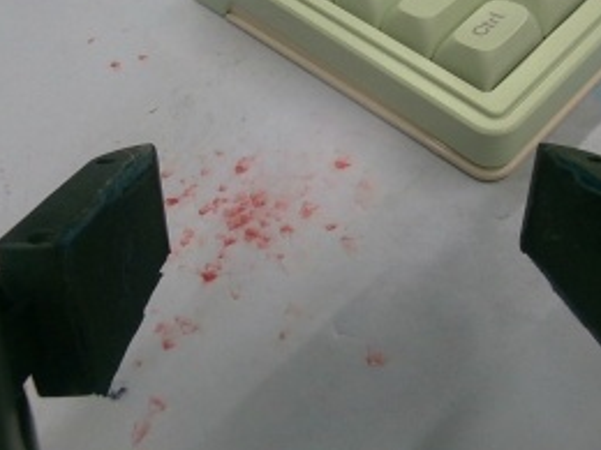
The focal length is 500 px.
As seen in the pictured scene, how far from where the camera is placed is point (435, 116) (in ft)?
0.421

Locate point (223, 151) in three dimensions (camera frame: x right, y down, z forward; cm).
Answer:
(-2.5, -2.4, 16.4)

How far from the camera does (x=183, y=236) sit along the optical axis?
0.152 metres

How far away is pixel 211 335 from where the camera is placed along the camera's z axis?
0.443ft

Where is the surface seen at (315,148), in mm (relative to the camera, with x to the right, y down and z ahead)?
(5, -24, 154)

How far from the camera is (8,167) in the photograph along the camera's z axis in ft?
0.615

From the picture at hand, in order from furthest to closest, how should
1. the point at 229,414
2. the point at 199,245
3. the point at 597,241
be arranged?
the point at 199,245
the point at 229,414
the point at 597,241

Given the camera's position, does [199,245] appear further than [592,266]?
Yes

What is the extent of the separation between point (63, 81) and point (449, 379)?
0.599 ft

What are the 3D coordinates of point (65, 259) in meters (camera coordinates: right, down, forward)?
(-0.033, 0.005, 0.071)

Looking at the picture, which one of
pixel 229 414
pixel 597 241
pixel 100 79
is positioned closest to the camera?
pixel 597 241

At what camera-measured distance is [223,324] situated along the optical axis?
136 millimetres

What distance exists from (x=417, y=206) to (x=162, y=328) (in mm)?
77

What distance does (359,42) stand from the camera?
0.139 metres

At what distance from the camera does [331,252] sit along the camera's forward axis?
0.449ft

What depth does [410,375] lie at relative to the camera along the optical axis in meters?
0.117

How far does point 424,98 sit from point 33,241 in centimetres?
9.5

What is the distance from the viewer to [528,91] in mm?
119

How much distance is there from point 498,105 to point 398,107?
3.0cm

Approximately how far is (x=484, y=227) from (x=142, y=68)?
142 mm

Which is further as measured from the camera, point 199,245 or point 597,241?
point 199,245

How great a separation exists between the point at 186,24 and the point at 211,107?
0.050 meters

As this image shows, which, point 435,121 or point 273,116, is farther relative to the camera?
point 273,116
